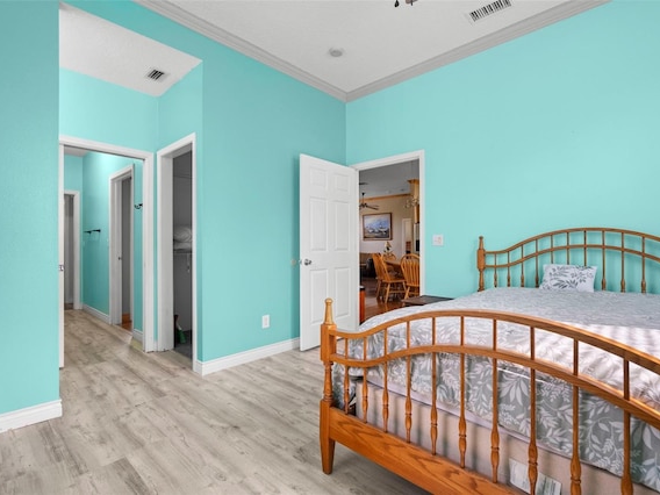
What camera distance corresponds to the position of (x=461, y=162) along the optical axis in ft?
10.8

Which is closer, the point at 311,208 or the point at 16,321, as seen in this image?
the point at 16,321

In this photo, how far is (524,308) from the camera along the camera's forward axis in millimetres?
1849

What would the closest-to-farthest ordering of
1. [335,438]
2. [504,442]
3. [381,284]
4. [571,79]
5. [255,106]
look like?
[504,442] → [335,438] → [571,79] → [255,106] → [381,284]

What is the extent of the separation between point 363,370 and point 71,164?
6.05 m

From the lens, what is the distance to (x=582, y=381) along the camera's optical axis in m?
0.88

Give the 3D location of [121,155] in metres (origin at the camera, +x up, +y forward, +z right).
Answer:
(0.91, 3.50, -2.04)

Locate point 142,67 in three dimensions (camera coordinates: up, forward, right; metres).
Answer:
(1.59, 3.15, -1.65)

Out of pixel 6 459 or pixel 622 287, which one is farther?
pixel 622 287

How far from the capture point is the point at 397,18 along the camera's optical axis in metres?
2.82

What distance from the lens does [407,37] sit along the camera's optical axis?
3084mm

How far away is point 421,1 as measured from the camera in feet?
8.64

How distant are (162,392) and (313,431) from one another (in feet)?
4.22

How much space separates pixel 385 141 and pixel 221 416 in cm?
311

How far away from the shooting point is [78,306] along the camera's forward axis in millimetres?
5663

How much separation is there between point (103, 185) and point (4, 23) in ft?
10.2

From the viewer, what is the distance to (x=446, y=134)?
340 cm

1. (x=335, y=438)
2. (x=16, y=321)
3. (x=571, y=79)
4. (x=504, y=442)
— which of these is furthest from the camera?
(x=571, y=79)

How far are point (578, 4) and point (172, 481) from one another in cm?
400

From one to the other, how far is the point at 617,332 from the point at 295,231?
2.91 metres

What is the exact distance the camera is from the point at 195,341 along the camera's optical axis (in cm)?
308

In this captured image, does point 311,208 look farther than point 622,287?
Yes

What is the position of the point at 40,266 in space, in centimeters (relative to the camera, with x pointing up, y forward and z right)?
(-12, 225, -182)
